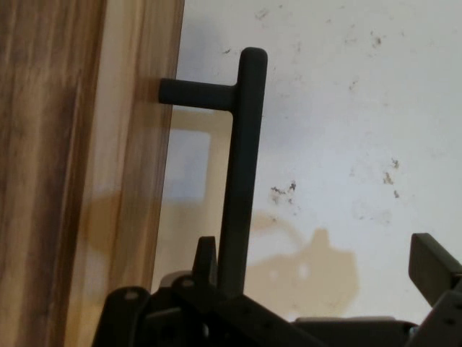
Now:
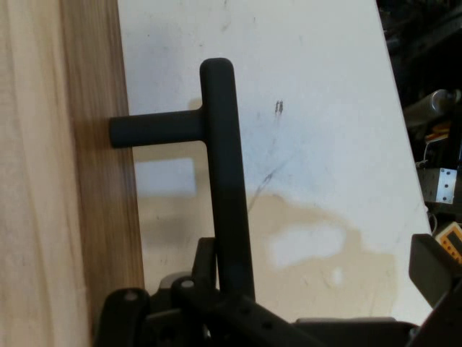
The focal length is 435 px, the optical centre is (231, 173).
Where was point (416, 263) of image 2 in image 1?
on the gripper
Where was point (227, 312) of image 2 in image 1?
on the gripper
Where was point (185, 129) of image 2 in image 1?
moved
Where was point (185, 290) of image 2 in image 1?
on the gripper
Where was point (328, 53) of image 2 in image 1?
out of view
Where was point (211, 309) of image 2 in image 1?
on the gripper
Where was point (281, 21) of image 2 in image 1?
out of view
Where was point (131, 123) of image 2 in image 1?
moved
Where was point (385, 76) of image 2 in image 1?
out of view
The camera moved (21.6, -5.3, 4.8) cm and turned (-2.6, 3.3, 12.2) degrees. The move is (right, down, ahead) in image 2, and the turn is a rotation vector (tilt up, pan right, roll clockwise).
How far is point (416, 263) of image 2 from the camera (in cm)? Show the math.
Same point in image 1: it moves with the camera, so can't triangulate
Depth by eye ~ 16.9 cm
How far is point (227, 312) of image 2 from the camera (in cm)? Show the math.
Same point in image 1: it moves with the camera, so can't triangulate
Depth by eye ~ 10.8 cm
